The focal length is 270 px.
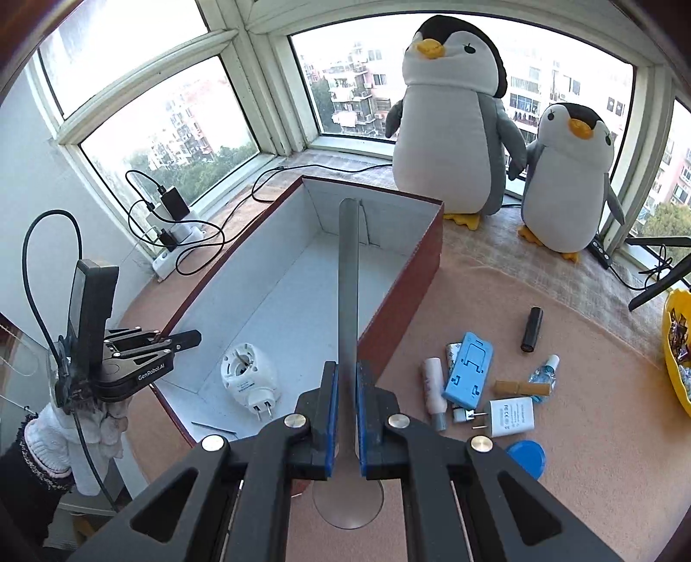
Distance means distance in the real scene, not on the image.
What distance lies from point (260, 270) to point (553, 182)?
15.40 inches

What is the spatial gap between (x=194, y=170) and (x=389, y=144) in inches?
17.33

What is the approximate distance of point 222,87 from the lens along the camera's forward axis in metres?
0.414

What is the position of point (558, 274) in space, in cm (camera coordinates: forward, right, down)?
(27.9, 29.0, -3.5)

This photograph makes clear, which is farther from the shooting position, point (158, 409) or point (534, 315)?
point (158, 409)

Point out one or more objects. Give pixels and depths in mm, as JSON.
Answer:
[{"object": "metal spoon", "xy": [348, 277], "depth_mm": 126}]

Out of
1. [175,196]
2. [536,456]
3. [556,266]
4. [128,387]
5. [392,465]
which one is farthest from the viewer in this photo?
[175,196]

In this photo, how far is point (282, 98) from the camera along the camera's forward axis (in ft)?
1.533

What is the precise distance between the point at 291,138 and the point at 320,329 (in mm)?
510

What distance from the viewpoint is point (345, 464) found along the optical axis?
0.111m

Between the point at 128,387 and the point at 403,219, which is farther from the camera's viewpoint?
the point at 403,219

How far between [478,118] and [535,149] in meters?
0.087

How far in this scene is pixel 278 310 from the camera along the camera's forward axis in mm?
337

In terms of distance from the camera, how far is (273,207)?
30.0cm

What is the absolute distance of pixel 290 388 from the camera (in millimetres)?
277

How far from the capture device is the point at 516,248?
0.316m

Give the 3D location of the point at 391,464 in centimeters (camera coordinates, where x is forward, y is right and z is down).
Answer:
(6.1, 1.2, 4.4)

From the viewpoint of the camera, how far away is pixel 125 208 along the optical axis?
1.230 feet
